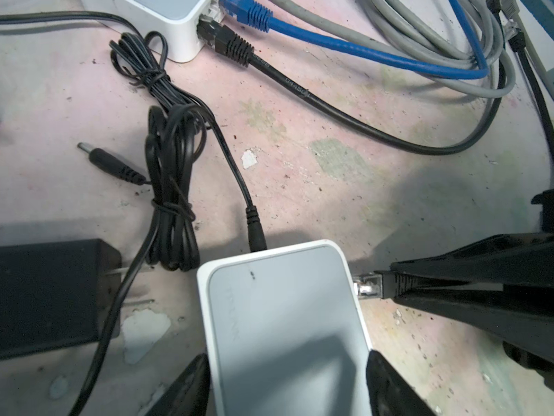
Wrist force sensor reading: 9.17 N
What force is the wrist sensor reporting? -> 9.17 N
What depth does the camera see the thin black power lead at (256, 234) at in inches? A rough figure will do. -> 5 inches.
Who's closer to the camera, the surface at (380, 93) or the white switch at (279, 316)? -> The white switch at (279, 316).
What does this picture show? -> It shows a black gripper at a cable connector beside a white box, with more cables and a power adapter on a worn table.
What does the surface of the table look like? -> It is pale and pinkish, with worn, chipped patches and dark specks.
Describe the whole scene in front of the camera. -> A white box with a grey top sits on a worn, pale surface, with a thin black cable plugged into its far side and a black gripper holding a connector at its right side. A second white box at the top has blue and black cables plugged into it, and coiled grey cable lies at the top right. A bundled black cable with a loose plug and a black power adapter are on the left.
